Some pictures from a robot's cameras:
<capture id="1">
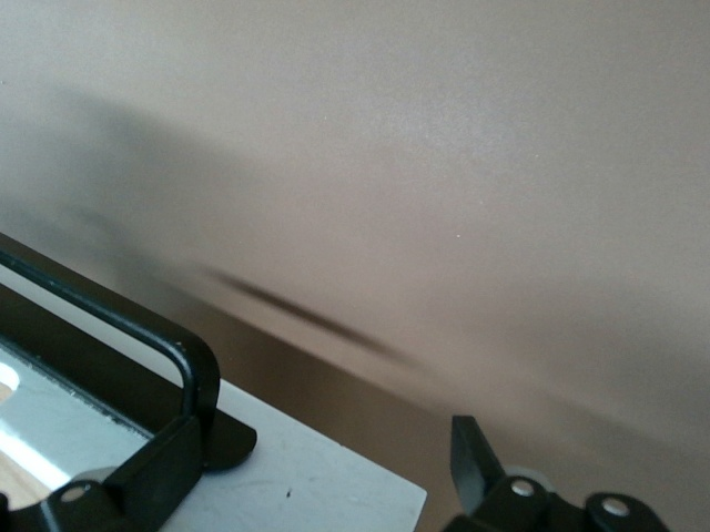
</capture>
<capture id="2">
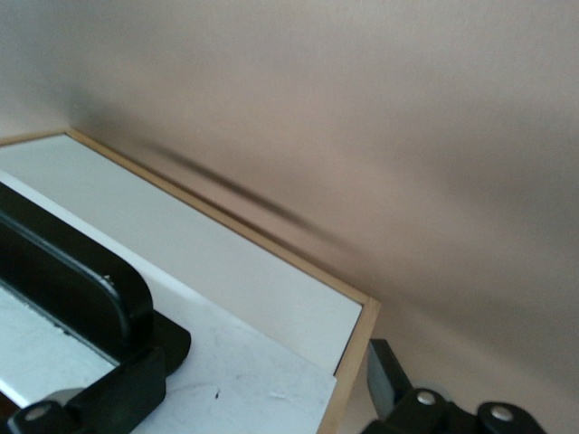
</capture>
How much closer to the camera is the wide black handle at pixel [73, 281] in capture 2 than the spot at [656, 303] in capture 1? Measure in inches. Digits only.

2.5

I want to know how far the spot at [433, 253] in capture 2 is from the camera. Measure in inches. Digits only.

9.4

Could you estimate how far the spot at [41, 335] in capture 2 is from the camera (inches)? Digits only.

5.9

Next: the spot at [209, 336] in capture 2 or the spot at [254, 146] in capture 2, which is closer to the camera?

spot at [209, 336] in capture 2

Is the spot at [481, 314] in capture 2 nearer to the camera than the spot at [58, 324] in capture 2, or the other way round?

spot at [58, 324] in capture 2

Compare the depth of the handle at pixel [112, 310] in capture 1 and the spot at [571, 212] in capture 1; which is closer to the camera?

handle at pixel [112, 310] in capture 1

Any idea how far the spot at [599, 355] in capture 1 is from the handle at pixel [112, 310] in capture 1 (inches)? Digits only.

9.3

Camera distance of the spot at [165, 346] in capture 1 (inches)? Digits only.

5.3

